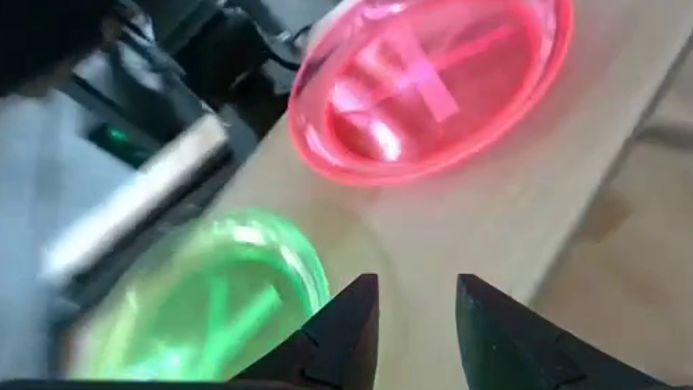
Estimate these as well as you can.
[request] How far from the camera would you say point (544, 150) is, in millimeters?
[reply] I'd say 181 mm.
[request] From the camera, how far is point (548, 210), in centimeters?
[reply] It's roughly 16.7 cm from the lens.
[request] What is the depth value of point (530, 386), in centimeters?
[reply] Maybe 6.2 cm.
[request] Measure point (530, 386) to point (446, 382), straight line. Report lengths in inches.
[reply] About 4.0 in, straight-line.
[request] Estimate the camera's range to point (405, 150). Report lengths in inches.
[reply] Looks like 8.6 in.
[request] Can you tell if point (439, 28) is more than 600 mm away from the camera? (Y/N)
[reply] N
